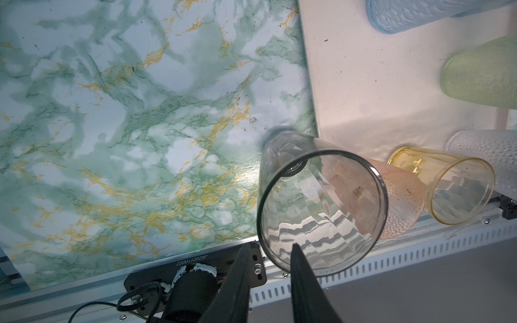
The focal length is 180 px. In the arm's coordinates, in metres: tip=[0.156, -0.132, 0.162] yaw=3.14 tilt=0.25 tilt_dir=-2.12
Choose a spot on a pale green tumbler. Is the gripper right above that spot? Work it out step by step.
Pale green tumbler: pixel (478, 79)
Going straight down, the gripper lands at: (263, 232)
Gap right in the image ≈ 0.243 m
Gap up in the image ≈ 0.093 m
Image right, in the arm's axes = (cos(yaw), sin(yaw)) = (cos(3.14), sin(3.14)) = (-1.000, 0.002)
Image up, in the arm's axes = (-sin(yaw), cos(yaw)) = (-0.002, -1.000)
Move = gap right × image right + gap up × image up = 0.243 × (-1.000, 0.002) + 0.093 × (-0.002, -1.000) = (-0.243, -0.093) m
New position = tip + move = (0.156, -0.132) + (-0.243, -0.093) = (-0.087, -0.225) m
Length of the move = √((-0.243)² + (-0.093)²) = 0.260 m
Lined up (within 0.02 m)? 0.260 ≥ 0.02, so no
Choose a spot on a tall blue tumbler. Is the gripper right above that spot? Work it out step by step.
Tall blue tumbler: pixel (394, 16)
Going straight down, the gripper lands at: (263, 232)
Gap right in the image ≈ 0.147 m
Gap up in the image ≈ 0.150 m
Image right, in the arm's axes = (cos(yaw), sin(yaw)) = (cos(3.14), sin(3.14)) = (-1.000, 0.002)
Image up, in the arm's axes = (-sin(yaw), cos(yaw)) = (-0.002, -1.000)
Move = gap right × image right + gap up × image up = 0.147 × (-1.000, 0.002) + 0.150 × (-0.002, -1.000) = (-0.147, -0.150) m
New position = tip + move = (0.156, -0.132) + (-0.147, -0.150) = (0.009, -0.282) m
Length of the move = √((-0.147)² + (-0.150)²) = 0.210 m
Lined up (within 0.02 m)? 0.210 ≥ 0.02, so no
